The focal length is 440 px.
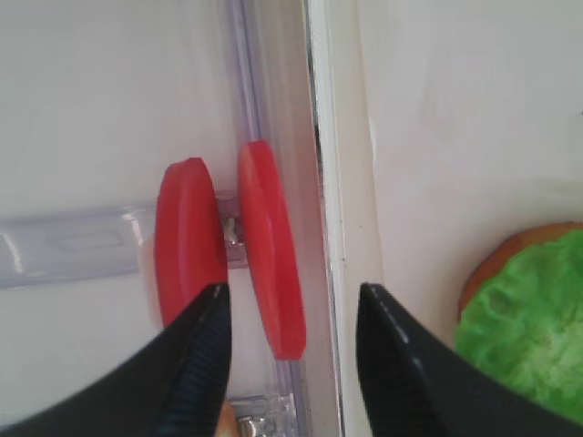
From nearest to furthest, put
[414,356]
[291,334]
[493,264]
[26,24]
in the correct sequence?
[414,356] → [291,334] → [26,24] → [493,264]

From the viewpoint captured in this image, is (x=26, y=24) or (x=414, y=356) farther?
(x=26, y=24)

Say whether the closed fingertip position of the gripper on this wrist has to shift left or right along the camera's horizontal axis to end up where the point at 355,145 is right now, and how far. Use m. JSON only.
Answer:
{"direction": "right", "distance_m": 0.028}

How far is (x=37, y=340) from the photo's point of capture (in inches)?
8.87

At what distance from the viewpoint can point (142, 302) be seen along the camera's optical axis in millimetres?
221

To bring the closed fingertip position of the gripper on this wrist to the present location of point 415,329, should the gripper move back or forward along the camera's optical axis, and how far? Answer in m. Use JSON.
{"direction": "back", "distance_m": 0.029}

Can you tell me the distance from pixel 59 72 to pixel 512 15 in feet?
0.627

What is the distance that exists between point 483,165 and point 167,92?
146mm

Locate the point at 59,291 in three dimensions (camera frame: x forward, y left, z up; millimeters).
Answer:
(218, 113, -45)

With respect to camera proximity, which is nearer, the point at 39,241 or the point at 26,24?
the point at 26,24

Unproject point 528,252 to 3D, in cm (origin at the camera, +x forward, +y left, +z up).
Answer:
(19.6, -10.3, -2.4)

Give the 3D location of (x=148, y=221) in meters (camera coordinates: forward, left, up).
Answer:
(0.209, 0.067, -0.011)

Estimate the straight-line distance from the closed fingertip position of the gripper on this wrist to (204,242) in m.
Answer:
0.048

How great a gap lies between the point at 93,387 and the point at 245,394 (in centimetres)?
18.8

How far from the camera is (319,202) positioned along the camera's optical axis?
210 mm

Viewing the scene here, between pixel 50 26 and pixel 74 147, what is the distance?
0.050 m

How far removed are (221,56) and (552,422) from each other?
0.171m

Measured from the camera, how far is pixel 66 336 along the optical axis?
0.225 m

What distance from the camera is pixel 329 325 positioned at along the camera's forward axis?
0.227 meters

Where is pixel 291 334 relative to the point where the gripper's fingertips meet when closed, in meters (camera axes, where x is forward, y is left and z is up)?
(0.016, 0.001, -0.014)

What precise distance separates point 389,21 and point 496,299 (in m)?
0.130

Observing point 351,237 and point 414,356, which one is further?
point 351,237

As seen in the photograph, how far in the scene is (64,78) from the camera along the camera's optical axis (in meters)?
0.190

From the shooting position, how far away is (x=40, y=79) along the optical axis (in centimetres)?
19.0

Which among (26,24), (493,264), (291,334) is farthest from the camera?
(493,264)

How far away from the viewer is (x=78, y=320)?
0.732ft

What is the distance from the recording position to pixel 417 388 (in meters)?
0.072
